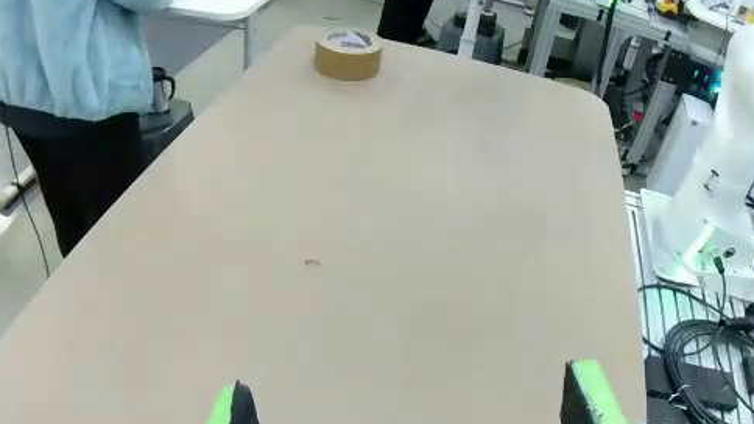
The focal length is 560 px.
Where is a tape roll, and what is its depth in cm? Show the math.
Position in the image: (346, 55)
Edges: (315, 56), (380, 56)
Size in pixels = 380 − 315 = 65 px
Real size ≈ 10.2 cm
Depth = focal length × real size ÷ size in pixels = 560 × 10.2 ÷ 65 = 87.9 cm
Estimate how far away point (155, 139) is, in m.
1.51
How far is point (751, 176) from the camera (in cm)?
74.5
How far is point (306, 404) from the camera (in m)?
0.45
